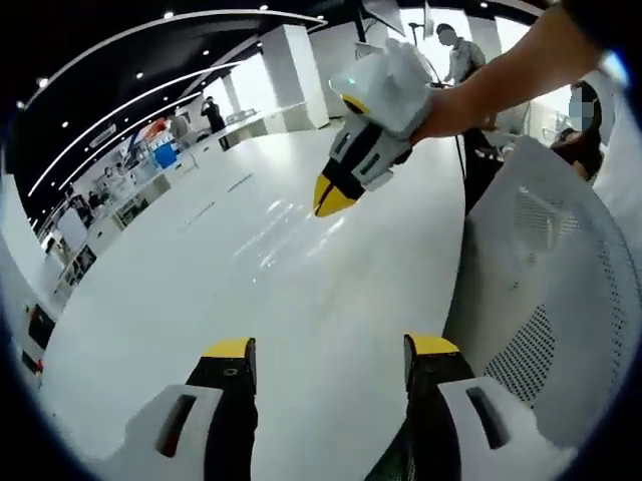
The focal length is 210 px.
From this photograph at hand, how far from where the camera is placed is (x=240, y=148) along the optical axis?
0.94 metres

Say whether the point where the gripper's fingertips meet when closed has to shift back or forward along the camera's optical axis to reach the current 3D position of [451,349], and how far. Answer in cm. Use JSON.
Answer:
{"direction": "back", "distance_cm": 4.2}

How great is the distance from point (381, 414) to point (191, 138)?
11.938ft

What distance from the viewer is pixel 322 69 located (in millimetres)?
2955

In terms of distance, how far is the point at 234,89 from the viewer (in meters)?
3.64

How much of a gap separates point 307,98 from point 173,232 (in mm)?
3603

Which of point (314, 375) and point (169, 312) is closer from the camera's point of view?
point (314, 375)

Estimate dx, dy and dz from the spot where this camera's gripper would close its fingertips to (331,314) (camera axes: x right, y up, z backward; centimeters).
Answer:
(0.7, -2.6, -9.0)

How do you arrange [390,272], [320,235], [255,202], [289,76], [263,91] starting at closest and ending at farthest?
[390,272]
[320,235]
[255,202]
[289,76]
[263,91]

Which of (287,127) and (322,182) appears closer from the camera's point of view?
(322,182)

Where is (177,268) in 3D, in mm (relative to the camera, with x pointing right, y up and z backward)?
(-289, -51, -332)

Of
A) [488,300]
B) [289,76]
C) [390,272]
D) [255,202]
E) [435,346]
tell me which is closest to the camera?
[435,346]

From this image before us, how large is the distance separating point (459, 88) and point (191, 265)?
0.48 metres

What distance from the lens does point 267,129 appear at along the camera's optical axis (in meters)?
2.65

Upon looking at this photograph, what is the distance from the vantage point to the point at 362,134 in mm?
190

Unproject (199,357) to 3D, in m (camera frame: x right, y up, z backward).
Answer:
(-0.154, -0.139, -0.193)

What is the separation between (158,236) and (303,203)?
43.4 cm

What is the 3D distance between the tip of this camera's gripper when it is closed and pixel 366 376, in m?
0.09

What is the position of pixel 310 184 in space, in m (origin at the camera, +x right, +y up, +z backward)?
(-0.036, 0.121, -0.441)

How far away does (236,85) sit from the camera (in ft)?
11.64

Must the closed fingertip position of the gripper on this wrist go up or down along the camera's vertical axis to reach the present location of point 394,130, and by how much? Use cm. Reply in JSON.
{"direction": "up", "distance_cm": 13.9}

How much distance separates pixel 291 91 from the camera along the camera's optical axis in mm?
3234

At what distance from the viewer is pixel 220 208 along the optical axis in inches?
18.31

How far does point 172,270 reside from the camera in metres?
0.33

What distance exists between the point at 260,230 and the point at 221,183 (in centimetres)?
37.5

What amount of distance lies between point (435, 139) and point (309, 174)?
0.41 meters

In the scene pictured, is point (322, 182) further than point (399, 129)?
Yes
